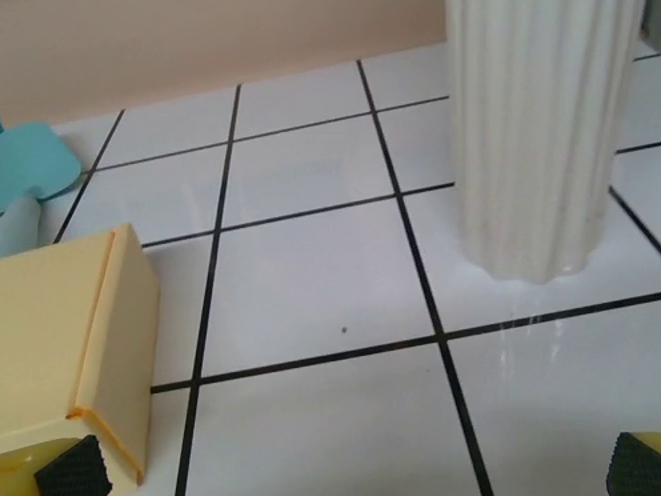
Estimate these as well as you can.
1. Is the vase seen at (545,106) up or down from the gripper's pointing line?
up
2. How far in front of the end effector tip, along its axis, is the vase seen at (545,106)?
4.1 inches
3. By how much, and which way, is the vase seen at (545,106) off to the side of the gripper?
2.4 inches to the right
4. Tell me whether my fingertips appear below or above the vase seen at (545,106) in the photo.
below
